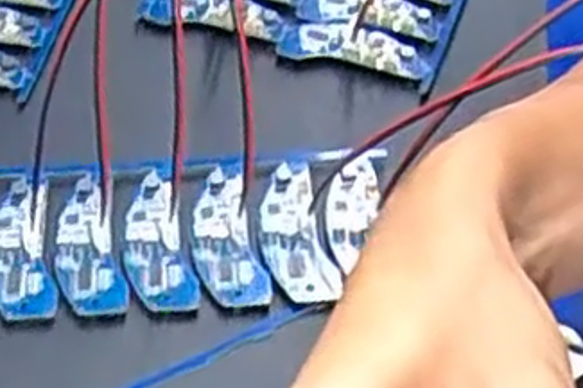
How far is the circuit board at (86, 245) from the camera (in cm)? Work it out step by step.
Endpoints: (77, 179), (115, 318)
Real size ≈ 5.5 cm
Apparent size = √((115 - 77)² + (318 - 179)²) = 144 px
Focal length ≈ 1120 px
Distance = focal length × real size / apparent size = 1120 × 5.5 / 144 = 42.8 cm
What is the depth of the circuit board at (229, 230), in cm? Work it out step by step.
Endpoints: (215, 165), (255, 309)
Real size ≈ 5.7 cm
Apparent size = √((255 - 215)² + (309 - 165)²) = 149 px
Distance = focal length × real size / apparent size = 1120 × 5.7 / 149 = 42.8 cm
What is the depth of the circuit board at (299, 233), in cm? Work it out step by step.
Endpoints: (282, 162), (323, 305)
Real size ≈ 5.8 cm
Apparent size = √((323 - 282)² + (305 - 162)²) = 149 px
Distance = focal length × real size / apparent size = 1120 × 5.8 / 149 = 43.6 cm
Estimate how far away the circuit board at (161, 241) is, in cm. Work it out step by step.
Endpoints: (148, 170), (187, 315)
Real size ≈ 5.7 cm
Apparent size = √((187 - 148)² + (315 - 170)²) = 150 px
Distance = focal length × real size / apparent size = 1120 × 5.7 / 150 = 42.6 cm
